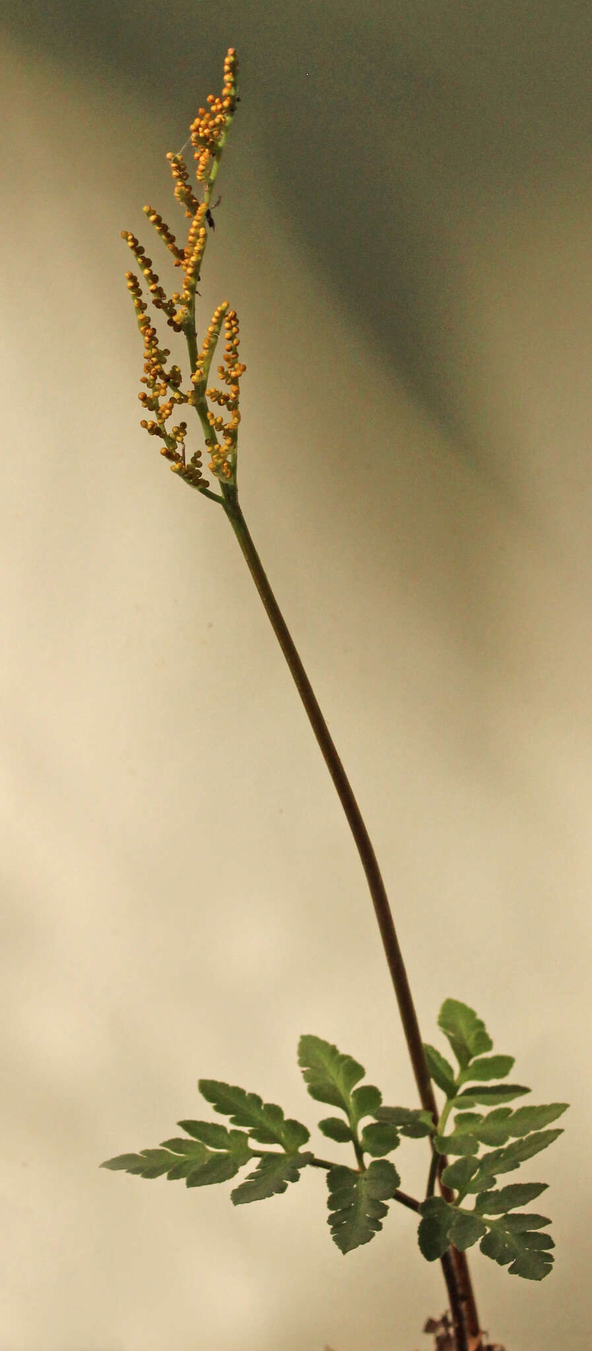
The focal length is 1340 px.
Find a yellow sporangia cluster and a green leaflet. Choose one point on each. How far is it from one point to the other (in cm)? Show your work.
Yellow sporangia cluster: pixel (183, 307), depth: about 15.7 cm
Green leaflet: pixel (187, 1161), depth: about 16.2 cm
Difference across the image: about 10.2 cm
Depth difference = 16.2 - 15.7 = 0.5 cm
Distance = sqrt(difference across the image^2 + depth difference^2) = sqrt(10.2^2 + 0.5^2) = 10.2 cm
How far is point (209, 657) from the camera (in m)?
0.205
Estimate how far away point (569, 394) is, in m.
0.198
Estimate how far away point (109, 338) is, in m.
0.196
